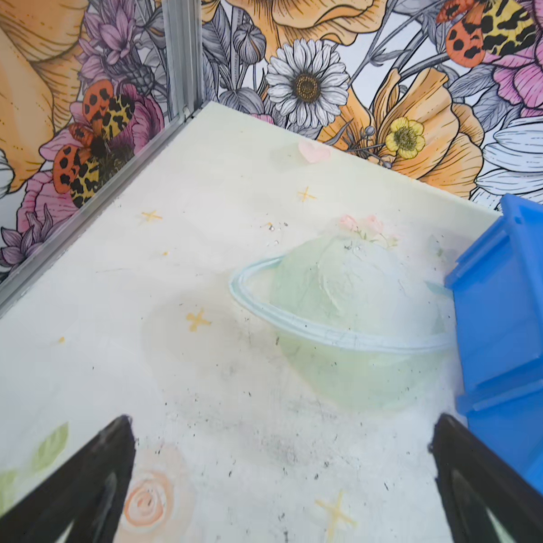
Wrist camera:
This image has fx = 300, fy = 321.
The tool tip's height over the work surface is 17.5 centimetres.
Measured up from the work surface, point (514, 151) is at 7.8 centimetres.
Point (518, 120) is 11.3 centimetres above the work surface.
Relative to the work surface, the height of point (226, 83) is 2.0 centimetres.
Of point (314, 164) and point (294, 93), point (314, 164) is lower.
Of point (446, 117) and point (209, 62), point (209, 62) is lower.
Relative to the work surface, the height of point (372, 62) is 11.6 centimetres.
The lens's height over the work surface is 28.0 centimetres.
